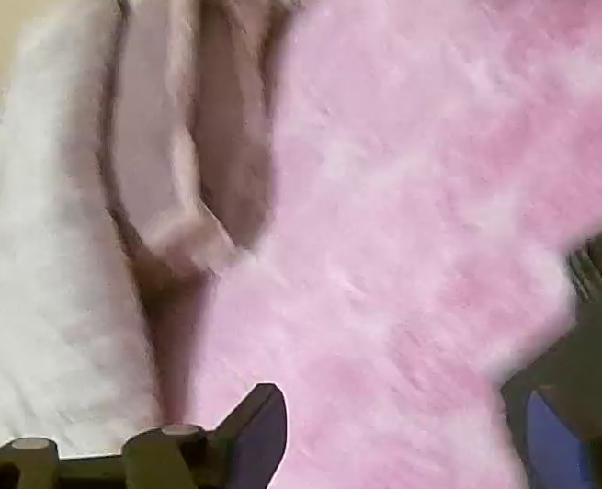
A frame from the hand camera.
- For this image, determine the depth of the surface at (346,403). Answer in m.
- approximately 0.519 metres
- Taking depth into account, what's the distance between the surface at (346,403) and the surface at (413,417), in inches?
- approximately 3.1 inches
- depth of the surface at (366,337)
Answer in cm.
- approximately 53.6 centimetres
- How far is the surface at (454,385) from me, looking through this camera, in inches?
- approximately 17.1 inches
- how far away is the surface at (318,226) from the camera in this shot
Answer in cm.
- approximately 68.1 centimetres
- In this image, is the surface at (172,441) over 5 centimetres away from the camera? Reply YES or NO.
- YES
